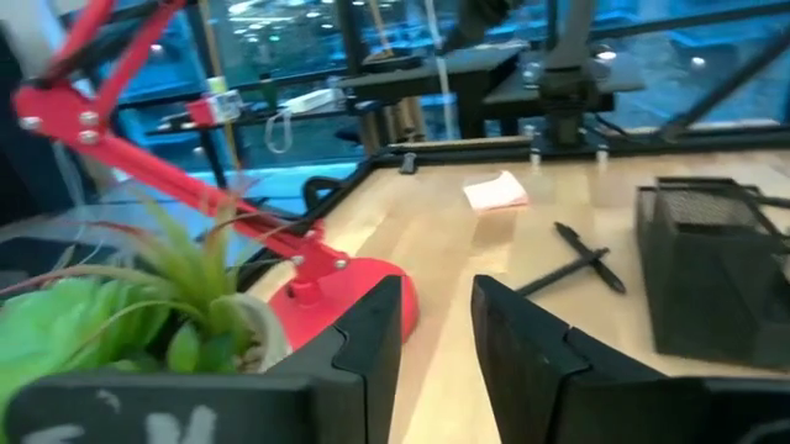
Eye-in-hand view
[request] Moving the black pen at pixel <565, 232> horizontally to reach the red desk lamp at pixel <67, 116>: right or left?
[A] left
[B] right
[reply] A
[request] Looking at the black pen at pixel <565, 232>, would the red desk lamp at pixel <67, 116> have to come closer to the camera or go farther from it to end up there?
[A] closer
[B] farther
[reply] B
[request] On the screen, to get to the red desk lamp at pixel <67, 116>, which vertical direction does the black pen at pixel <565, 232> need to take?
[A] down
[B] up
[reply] B
